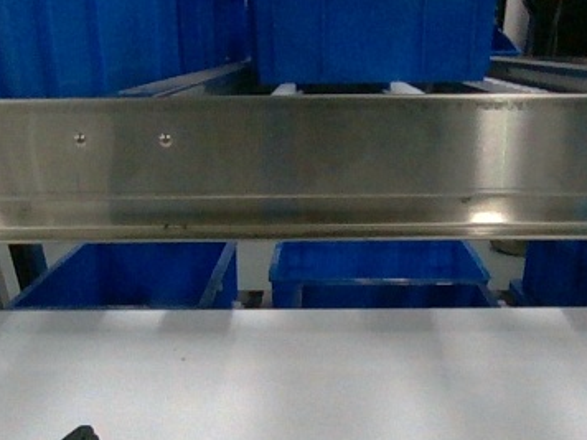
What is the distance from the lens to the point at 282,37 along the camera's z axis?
3.090 feet

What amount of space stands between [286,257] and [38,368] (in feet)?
3.153

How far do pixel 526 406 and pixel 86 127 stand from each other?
0.343 m

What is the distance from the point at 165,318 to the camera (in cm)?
53.6

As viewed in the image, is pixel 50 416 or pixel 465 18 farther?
pixel 465 18

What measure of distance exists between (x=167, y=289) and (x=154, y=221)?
3.798 feet

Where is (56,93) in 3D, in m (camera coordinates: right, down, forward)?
(-0.165, -0.088, 0.492)

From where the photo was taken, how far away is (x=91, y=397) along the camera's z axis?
44.9cm

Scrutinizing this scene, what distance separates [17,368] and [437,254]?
1.207 meters

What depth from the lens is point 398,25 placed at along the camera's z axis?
93.4 centimetres

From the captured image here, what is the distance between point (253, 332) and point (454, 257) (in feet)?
3.628

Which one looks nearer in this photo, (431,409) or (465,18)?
(431,409)

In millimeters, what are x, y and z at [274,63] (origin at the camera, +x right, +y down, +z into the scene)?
(-25, -213, 954)

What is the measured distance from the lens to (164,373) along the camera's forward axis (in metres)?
0.473

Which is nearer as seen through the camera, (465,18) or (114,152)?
(114,152)

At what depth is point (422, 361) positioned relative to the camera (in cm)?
47.6

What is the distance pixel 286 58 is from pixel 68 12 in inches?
18.08

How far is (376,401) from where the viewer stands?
1.434 ft

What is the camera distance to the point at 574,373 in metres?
0.458

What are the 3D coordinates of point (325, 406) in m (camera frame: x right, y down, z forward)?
(0.021, 0.124, 0.433)

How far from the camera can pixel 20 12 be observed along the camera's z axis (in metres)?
0.462
